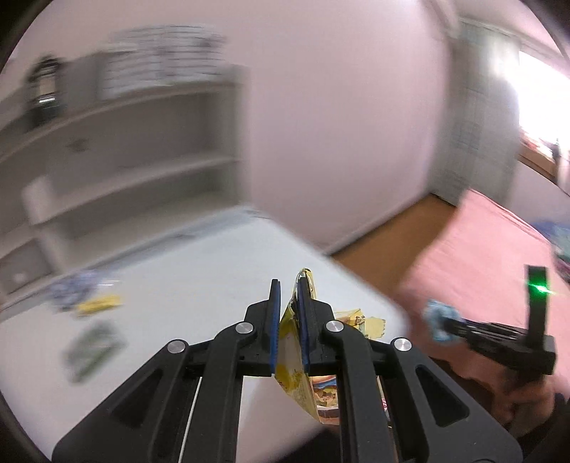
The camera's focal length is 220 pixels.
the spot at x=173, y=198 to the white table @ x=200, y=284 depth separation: 9.0 inches
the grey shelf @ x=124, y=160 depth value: 16.0 inches
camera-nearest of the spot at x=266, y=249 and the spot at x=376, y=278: The spot at x=266, y=249
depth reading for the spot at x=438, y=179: 92.1 inches
